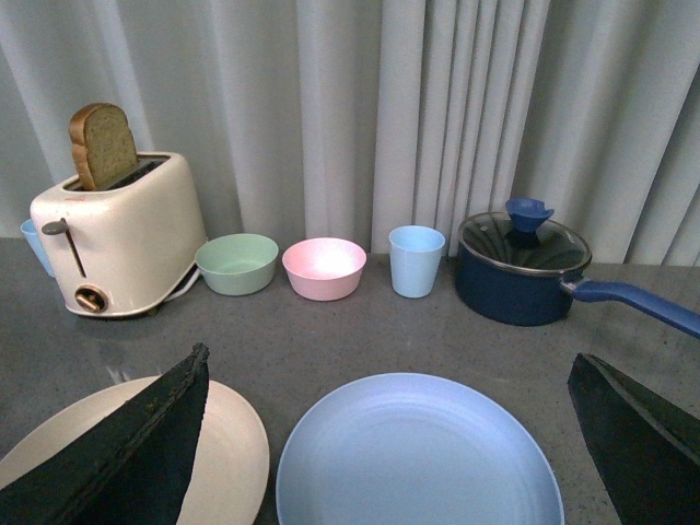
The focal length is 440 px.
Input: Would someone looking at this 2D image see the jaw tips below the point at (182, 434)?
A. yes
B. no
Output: B
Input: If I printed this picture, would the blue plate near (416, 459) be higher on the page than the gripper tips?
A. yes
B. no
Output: B
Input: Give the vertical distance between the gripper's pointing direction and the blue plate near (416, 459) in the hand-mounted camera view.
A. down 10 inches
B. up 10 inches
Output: A
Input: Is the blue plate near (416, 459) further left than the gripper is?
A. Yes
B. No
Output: B
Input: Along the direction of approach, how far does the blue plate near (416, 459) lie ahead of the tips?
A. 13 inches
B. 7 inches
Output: B
